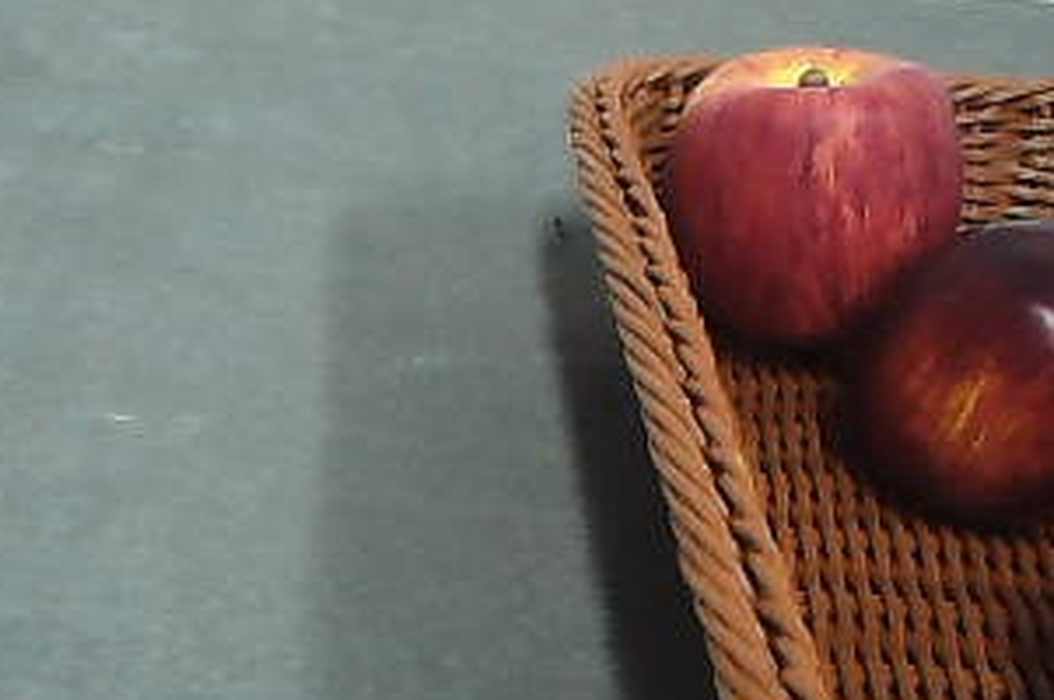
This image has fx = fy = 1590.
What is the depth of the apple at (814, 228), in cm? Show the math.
Real size ≈ 7.1 cm
Endpoints: (814, 50), (814, 344)
Apparent size = 344 - 50 = 294 px
Distance = focal length · real size / apparent size = 1590 · 7.1 / 294 = 38.4 cm
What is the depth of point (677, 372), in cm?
30.0
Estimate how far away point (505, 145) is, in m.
0.533
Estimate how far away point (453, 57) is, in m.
0.601
